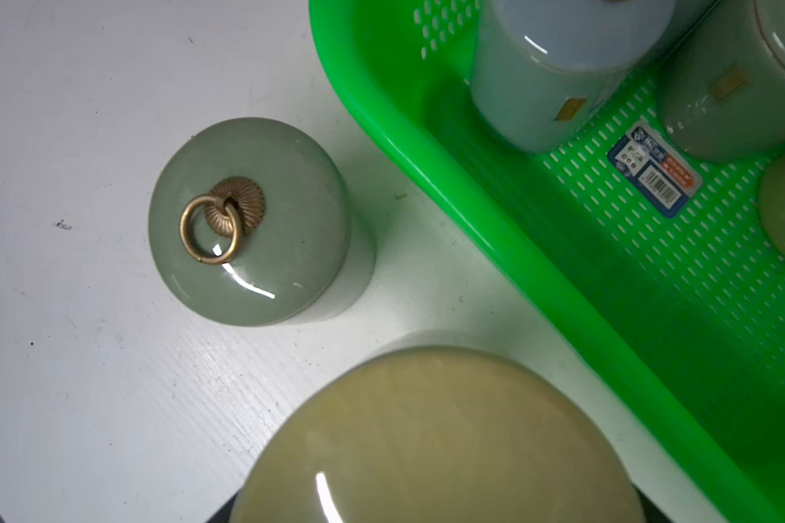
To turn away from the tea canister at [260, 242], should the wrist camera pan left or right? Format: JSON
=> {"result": "right"}
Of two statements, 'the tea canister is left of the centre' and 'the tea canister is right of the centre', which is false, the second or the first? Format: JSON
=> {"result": "the second"}
